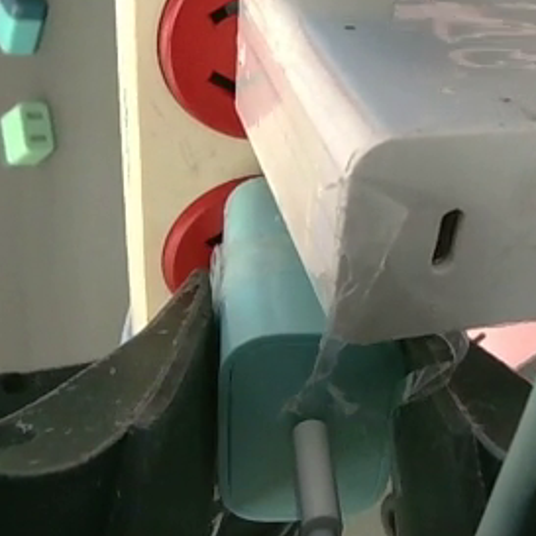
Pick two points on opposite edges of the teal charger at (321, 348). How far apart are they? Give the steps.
Real span ≈ 2.5 cm
Edges: (220, 352), (397, 346)
Span in pixels = √((397 - 220)² + (352 - 346)²) = 177 px
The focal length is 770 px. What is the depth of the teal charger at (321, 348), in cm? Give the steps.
Depth = focal length × real span / span in pixels = 770 × 2.5 / 177 = 10.9 cm
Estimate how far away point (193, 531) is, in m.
0.105
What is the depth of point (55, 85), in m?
0.585
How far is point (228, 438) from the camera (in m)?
0.111
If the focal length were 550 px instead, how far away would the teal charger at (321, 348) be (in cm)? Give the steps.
Depth = focal length × real span / span in pixels = 550 × 2.5 / 177 = 7.8 cm
